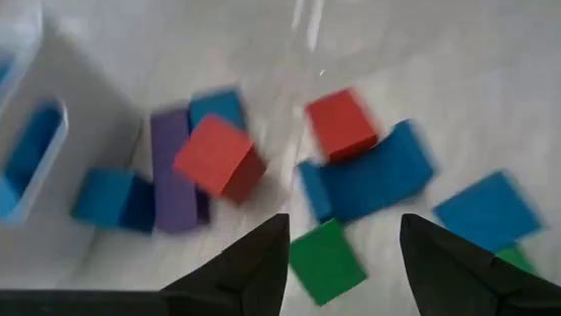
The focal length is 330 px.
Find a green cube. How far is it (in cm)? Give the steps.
Position in the image: (325, 261)
Edges: (298, 278), (351, 247)
Span in pixels = sqrt((351 - 298)**2 + (278 - 247)**2) = 61 px
Actual span ~ 2.9 cm
Distance = focal length * actual span / span in pixels = 330 * 2.9 / 61 = 15.7 cm
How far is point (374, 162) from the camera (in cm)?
17.2
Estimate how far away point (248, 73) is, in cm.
22.0
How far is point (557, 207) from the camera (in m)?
0.163
